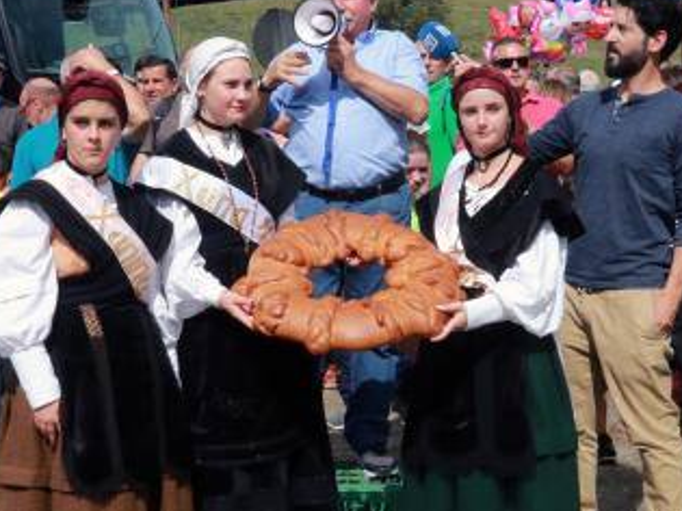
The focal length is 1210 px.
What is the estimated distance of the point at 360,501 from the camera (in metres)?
4.95

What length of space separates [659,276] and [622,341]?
11.1 inches

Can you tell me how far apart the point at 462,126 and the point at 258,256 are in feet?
2.75

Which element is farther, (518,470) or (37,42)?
(37,42)

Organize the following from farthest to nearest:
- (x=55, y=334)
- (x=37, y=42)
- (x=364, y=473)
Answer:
(x=37, y=42) → (x=364, y=473) → (x=55, y=334)

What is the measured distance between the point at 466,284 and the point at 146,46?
323 inches

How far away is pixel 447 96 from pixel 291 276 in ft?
12.9

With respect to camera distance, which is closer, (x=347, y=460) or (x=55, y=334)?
(x=55, y=334)

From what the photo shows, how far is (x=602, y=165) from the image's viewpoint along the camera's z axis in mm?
4787

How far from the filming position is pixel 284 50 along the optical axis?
503 centimetres

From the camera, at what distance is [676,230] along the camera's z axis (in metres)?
4.71

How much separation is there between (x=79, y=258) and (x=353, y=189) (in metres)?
1.64

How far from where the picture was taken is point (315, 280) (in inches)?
202

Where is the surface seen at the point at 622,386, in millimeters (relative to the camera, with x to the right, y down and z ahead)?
(1092, 514, 4779)

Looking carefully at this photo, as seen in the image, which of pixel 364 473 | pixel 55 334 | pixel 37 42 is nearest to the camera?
pixel 55 334

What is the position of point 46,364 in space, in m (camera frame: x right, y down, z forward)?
(-0.95, 0.35, 3.84)

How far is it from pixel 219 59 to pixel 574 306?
68.3 inches

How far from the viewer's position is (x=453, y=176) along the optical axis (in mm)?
4431

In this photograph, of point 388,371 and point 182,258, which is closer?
point 182,258

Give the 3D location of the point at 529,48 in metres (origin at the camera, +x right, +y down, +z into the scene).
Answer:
(1.51, -1.66, 10.09)

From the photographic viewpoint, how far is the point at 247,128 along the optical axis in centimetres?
449

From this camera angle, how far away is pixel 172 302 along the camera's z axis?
4.21 meters

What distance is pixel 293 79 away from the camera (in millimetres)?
4880
